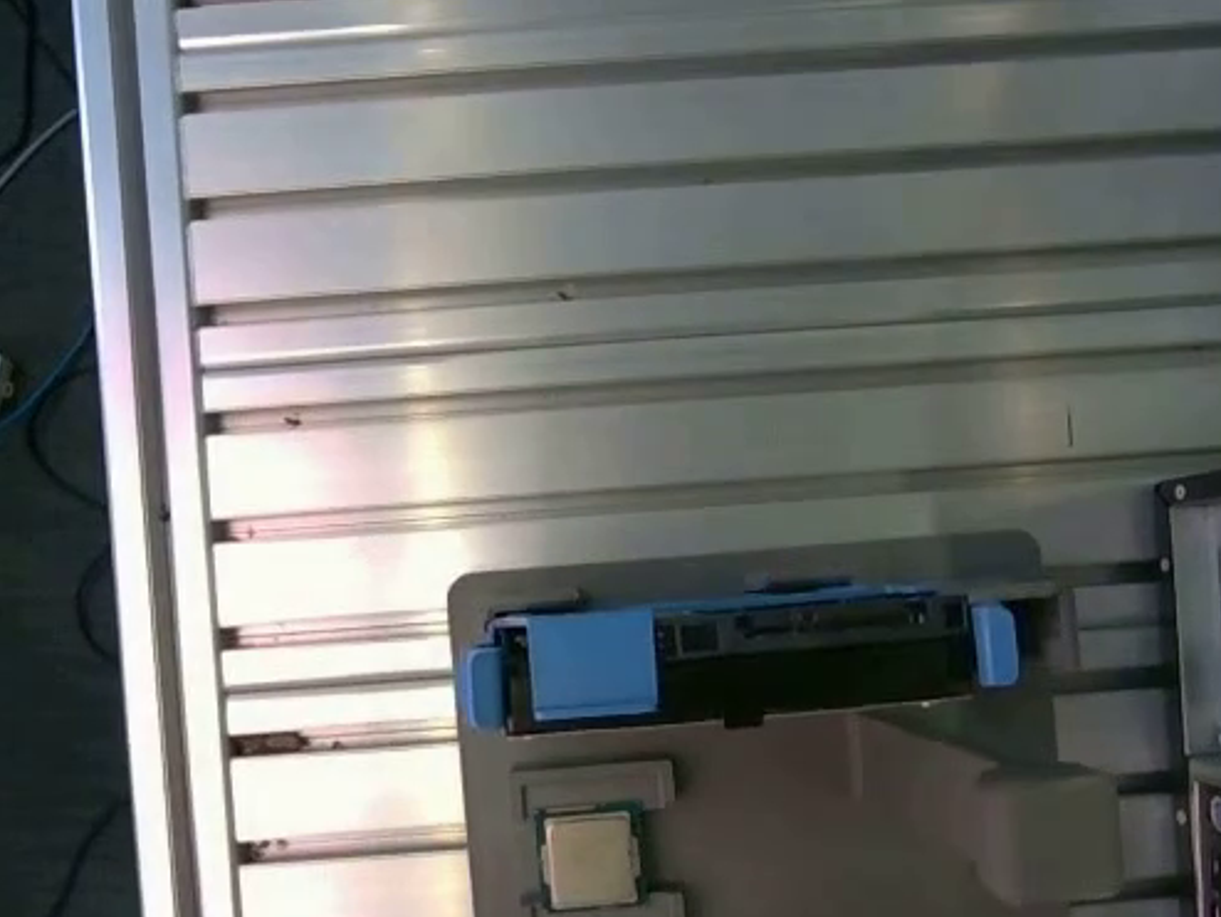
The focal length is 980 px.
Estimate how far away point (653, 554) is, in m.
0.361
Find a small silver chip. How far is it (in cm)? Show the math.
Location: (589, 849)
Edge pixels: (542, 860), (638, 860)
Span in the image = 638 − 542 = 96 px
True span ≈ 3.4 cm
Distance from the camera = focal length × true span / span in the image = 980 × 3.4 / 96 = 34.7 cm
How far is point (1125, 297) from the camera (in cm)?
36.5
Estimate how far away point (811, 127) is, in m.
0.363
